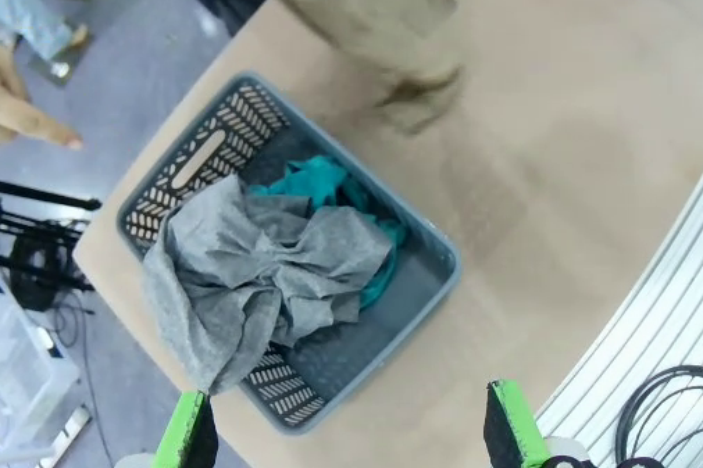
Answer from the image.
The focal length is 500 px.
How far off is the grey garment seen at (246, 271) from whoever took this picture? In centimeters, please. 45.3 cm, roughly.
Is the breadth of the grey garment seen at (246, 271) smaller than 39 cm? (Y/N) Y.
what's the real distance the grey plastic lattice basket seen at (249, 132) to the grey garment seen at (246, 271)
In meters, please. Somewhere around 0.195 m.
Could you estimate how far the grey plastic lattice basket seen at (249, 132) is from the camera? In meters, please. The camera is 0.574 m from the grey plastic lattice basket seen at (249, 132).
